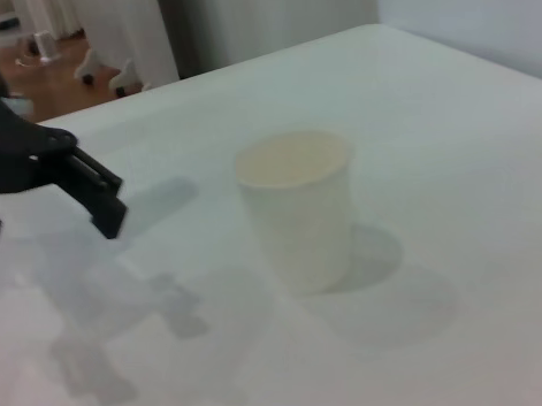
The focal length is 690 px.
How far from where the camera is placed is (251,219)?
1.307 feet

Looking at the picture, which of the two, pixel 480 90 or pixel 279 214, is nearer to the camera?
pixel 279 214

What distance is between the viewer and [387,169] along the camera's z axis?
1.729 feet

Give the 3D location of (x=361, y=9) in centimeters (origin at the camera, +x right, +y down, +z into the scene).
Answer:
(13.6, -28.9, 103.2)

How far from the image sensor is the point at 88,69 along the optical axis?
2.239 meters

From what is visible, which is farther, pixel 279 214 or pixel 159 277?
pixel 159 277

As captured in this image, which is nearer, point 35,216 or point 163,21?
point 35,216

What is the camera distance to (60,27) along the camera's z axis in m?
2.547

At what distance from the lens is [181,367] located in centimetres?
37.7

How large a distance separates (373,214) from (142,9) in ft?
5.023

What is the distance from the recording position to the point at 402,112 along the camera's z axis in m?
0.609

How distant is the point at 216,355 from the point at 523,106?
350 mm

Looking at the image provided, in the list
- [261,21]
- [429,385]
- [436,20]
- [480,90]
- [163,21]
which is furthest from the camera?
[163,21]

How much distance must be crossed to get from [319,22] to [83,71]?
4.166 feet

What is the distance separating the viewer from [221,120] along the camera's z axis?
2.160ft

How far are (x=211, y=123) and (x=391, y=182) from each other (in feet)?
0.701

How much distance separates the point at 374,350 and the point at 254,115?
34.0 cm

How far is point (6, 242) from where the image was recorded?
520 millimetres

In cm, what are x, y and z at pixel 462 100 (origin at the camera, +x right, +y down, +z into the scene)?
(16.8, -9.0, 60.9)

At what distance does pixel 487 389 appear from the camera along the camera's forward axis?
1.090 feet

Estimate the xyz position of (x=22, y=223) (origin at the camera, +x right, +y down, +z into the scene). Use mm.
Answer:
(-191, 16, 542)

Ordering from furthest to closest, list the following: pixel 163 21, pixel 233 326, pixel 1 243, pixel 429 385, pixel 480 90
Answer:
pixel 163 21, pixel 480 90, pixel 1 243, pixel 233 326, pixel 429 385

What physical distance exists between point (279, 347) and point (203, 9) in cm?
146.3
